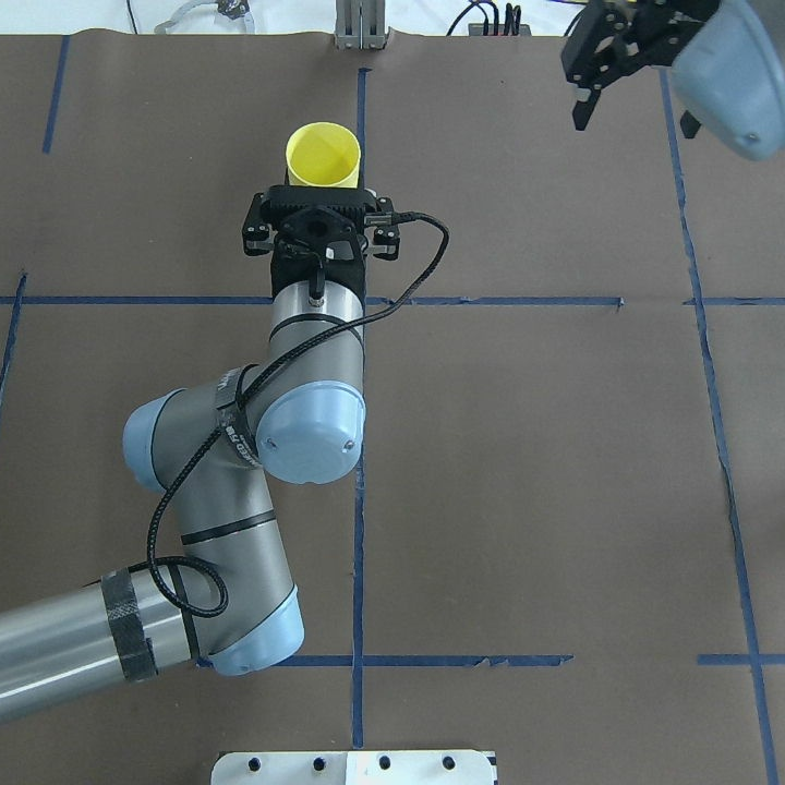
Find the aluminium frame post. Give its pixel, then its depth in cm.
(360, 24), 99.2 cm
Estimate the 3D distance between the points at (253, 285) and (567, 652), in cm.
53.1
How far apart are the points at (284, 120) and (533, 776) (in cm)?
80.8
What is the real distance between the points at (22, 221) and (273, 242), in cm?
43.1
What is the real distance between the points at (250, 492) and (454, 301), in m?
0.41
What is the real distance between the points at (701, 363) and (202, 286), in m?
0.58
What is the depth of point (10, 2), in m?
1.20
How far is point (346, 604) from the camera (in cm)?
77.6
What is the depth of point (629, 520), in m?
0.81
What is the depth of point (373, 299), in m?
0.90
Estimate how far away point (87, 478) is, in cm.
82.0
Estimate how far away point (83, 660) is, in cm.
52.7
